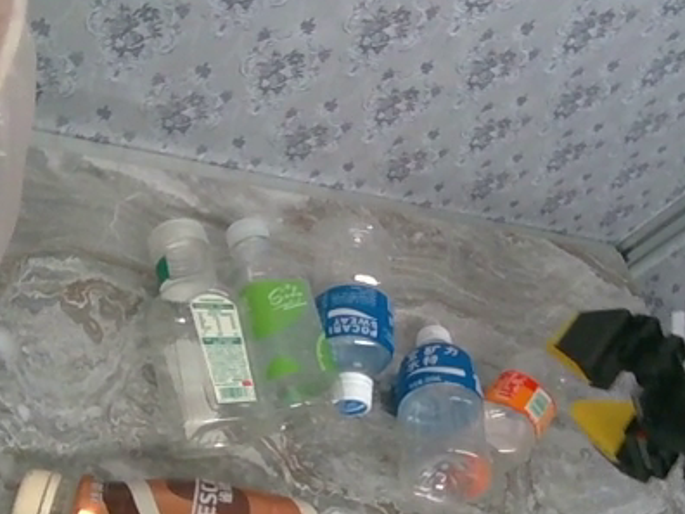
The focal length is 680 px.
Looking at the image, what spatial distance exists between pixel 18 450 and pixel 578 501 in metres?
0.466

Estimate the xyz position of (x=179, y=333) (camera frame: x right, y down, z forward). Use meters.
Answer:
(-0.107, 0.050, 0.441)

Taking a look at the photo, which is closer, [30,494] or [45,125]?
[30,494]

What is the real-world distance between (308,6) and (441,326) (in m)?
0.300

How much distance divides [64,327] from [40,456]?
0.288 ft

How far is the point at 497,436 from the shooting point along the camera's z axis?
0.526 meters

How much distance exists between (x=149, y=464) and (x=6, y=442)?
0.084 m

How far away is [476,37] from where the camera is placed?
0.568 meters

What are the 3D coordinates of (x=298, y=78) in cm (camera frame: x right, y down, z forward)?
(-3.6, -14.3, 56.1)

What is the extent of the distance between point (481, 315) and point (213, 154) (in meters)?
0.299

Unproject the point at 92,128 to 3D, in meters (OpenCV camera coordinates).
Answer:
(-0.201, -0.102, 0.555)

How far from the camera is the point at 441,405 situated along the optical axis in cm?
49.5

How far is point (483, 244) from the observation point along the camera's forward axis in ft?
2.433

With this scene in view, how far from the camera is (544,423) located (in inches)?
21.55

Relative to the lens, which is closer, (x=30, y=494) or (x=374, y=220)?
(x=30, y=494)

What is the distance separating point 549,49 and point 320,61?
0.666 ft

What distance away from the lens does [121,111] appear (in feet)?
1.794

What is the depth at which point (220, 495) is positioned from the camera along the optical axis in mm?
369

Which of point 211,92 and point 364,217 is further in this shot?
point 364,217

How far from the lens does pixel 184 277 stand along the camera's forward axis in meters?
0.461

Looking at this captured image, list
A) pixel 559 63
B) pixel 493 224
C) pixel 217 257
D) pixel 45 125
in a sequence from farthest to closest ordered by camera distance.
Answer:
pixel 493 224 → pixel 559 63 → pixel 45 125 → pixel 217 257

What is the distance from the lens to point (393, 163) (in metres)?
0.680

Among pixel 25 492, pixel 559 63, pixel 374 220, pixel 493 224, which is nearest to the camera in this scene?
pixel 25 492
